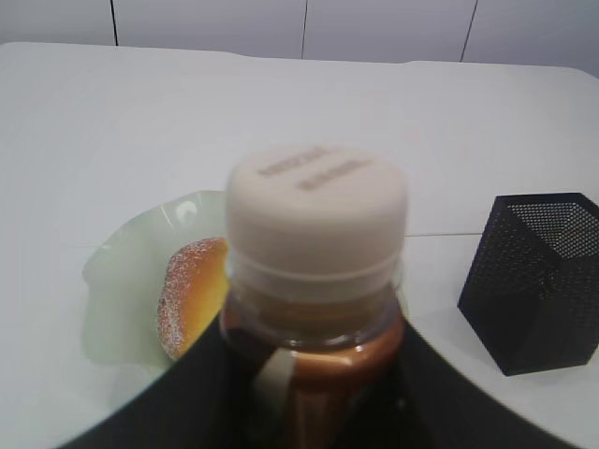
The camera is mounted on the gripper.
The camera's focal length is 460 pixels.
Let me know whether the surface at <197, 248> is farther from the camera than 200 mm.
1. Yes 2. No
1. Yes
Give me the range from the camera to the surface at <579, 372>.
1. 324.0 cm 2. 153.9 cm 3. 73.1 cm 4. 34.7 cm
4. 34.7 cm
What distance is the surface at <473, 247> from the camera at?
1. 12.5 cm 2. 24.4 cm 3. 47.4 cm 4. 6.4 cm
3. 47.4 cm
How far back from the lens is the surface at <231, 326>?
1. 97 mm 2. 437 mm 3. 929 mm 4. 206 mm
1. 97 mm
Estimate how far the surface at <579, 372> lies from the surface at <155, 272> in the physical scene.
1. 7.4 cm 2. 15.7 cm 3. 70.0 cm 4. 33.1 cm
4. 33.1 cm
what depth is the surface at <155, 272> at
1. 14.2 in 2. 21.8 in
1. 14.2 in
